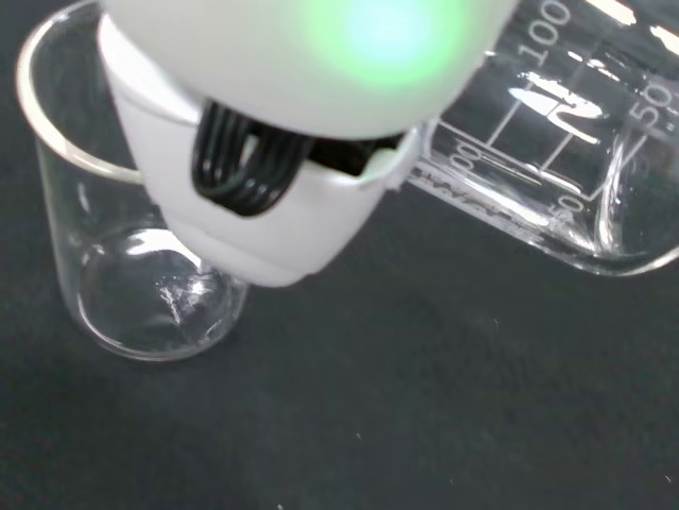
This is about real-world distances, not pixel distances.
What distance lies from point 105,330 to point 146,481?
0.172 ft

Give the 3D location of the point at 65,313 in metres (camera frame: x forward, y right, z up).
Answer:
(0.219, -0.093, -0.019)

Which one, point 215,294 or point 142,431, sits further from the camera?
point 215,294

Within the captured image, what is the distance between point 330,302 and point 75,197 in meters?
0.105

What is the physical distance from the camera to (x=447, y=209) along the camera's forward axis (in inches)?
11.53

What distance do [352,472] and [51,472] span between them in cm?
9.2

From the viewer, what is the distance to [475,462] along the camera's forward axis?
229mm

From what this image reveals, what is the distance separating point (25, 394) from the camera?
202 millimetres

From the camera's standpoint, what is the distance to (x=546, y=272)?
11.34 inches

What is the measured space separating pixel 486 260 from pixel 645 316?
7.6cm

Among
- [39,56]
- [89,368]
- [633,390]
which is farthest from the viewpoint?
[633,390]

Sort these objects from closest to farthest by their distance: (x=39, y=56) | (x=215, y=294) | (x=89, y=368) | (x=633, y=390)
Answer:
(x=39, y=56), (x=89, y=368), (x=215, y=294), (x=633, y=390)

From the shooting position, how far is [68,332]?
0.710ft

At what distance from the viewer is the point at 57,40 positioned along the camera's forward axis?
0.160 metres

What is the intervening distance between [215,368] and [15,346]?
63 millimetres

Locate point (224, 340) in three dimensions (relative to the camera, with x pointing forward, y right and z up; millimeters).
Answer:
(229, -42, -30)

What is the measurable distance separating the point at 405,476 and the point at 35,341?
130 millimetres

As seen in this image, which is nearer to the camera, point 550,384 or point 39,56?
point 39,56

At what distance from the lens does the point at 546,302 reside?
0.913ft

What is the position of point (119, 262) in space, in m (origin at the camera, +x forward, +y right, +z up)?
(0.233, -0.080, -0.002)

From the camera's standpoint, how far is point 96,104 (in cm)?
17.8

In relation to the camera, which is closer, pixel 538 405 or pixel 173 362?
pixel 173 362

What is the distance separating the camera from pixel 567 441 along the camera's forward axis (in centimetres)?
24.4
